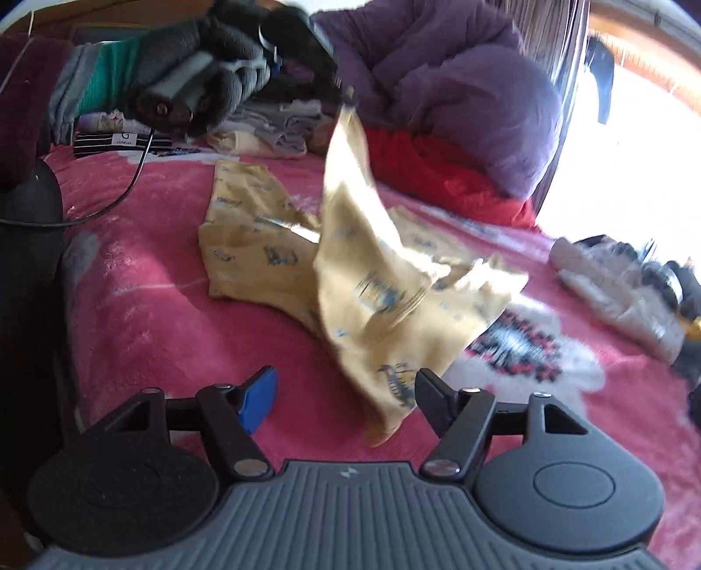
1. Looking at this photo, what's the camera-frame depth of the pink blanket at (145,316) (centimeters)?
16.3 centimeters
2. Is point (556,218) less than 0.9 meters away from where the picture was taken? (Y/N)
N
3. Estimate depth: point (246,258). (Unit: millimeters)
252 millimeters
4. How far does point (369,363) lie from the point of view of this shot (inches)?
7.0 inches
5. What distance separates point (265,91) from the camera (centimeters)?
28.3 centimeters
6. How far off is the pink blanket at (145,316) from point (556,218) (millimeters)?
2527 millimeters
